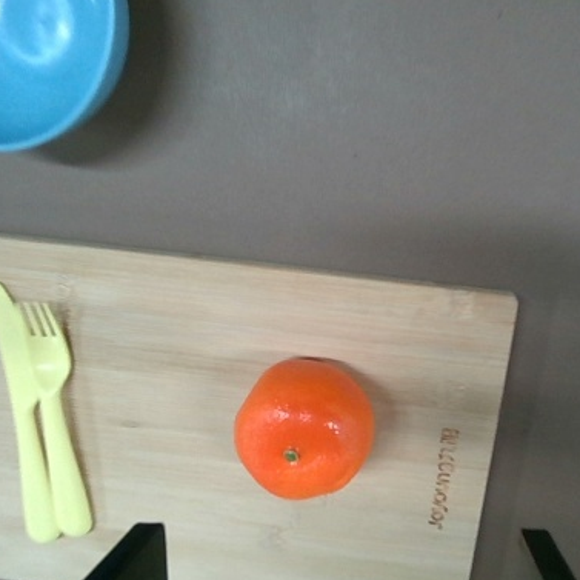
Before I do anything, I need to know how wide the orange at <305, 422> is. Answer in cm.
~7.1 cm
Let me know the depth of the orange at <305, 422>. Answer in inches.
~11.9 in
